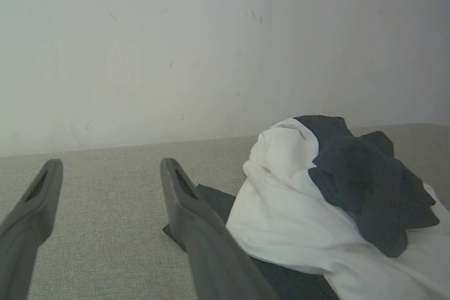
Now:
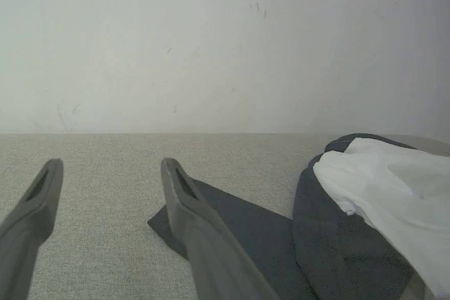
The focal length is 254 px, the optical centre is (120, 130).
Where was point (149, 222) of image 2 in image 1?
[164, 229]
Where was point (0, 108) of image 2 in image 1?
[18, 131]
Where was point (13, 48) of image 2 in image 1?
[26, 75]
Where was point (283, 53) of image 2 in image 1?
[282, 55]
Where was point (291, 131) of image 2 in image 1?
hidden
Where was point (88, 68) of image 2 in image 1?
[97, 87]
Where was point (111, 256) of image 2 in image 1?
[132, 263]
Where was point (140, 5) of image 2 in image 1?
[140, 24]
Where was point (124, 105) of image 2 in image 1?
[133, 118]
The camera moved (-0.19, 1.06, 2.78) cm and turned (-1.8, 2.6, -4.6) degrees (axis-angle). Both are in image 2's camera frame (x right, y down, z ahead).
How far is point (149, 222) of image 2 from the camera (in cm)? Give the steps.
Same point in image 1: (164, 229)
Lens distortion: small
Corrected for the turn = (164, 229) rotated by (1.8, -2.6, 4.6) degrees = (144, 222)
Parallax in x = 144 - 149 = -5 px, too small to triangulate
Depth by eye ≈ 24.9 cm
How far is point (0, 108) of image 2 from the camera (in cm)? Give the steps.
Same point in image 1: (18, 131)
Lens distortion: small
Corrected for the turn = (18, 131) rotated by (1.8, -2.6, 4.6) degrees = (5, 114)
Parallax in y = 114 - 108 = 6 px, too small to triangulate
Depth by eye ≈ 56.9 cm
